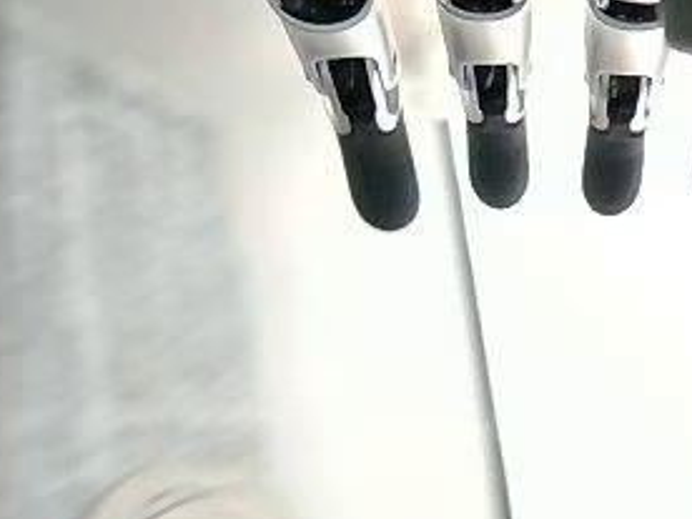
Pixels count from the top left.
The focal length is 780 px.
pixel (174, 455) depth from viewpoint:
44.9 in
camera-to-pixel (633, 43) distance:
5.4 in
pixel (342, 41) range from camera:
5.6 in
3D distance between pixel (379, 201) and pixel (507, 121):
1.4 in
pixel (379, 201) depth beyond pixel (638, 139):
1.0 in
